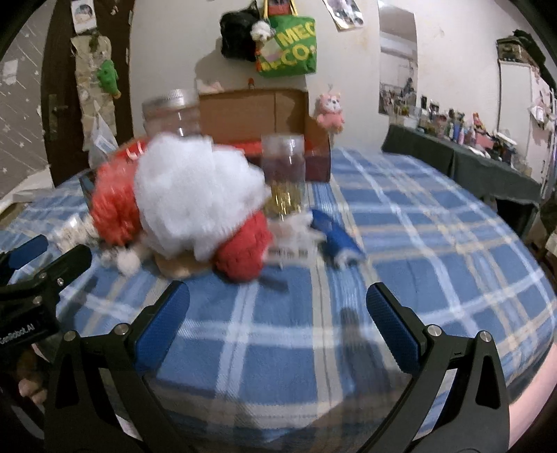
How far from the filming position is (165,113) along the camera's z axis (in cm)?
14.6

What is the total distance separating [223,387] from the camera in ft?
0.26

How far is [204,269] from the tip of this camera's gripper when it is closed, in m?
0.06

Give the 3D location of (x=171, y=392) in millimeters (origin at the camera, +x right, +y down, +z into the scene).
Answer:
(-52, 84, 72)

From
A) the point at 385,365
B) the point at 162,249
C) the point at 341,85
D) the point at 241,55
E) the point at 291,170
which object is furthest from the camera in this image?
the point at 341,85

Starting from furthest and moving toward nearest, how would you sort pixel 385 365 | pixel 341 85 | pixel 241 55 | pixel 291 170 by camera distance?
pixel 341 85 > pixel 241 55 > pixel 291 170 > pixel 385 365

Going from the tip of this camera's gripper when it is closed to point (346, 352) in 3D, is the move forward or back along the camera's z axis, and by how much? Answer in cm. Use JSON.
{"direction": "back", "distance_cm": 3.5}

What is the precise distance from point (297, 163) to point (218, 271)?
0.12m

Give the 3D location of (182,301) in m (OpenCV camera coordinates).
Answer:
(-0.048, 0.040, 0.096)

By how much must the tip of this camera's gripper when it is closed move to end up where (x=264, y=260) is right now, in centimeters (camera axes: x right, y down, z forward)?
(-0.9, -1.3, 0.4)

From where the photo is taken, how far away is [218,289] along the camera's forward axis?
0.14 m

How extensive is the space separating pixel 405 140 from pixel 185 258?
1.29 m

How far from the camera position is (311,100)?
117.9 cm

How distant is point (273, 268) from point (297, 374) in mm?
80

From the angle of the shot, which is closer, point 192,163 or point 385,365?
point 385,365

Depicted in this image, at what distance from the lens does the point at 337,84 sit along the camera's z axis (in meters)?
1.10

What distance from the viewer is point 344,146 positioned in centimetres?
132.1

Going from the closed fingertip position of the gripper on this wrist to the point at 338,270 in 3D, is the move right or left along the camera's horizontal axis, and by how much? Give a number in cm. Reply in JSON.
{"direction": "right", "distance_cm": 4.4}

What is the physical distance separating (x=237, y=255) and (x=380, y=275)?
10.3cm

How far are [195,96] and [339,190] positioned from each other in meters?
0.20

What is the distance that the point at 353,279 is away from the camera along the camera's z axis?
141 millimetres

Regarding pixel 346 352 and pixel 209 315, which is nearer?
pixel 346 352

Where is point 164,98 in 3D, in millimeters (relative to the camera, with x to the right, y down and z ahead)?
(-93, -103, 139)

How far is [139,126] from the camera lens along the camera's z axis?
127.8 centimetres

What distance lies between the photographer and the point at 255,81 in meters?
1.13

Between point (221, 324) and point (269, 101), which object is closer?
point (221, 324)

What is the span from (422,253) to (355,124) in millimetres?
1322
